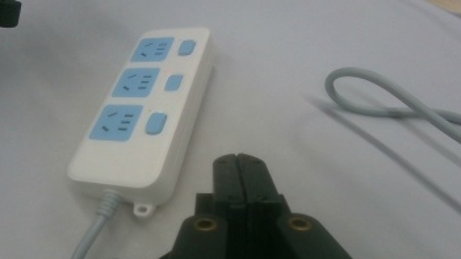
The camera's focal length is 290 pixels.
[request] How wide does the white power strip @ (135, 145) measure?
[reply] Roughly 7.6 cm.
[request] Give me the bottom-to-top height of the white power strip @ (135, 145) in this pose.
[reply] Roughly 3.9 cm.
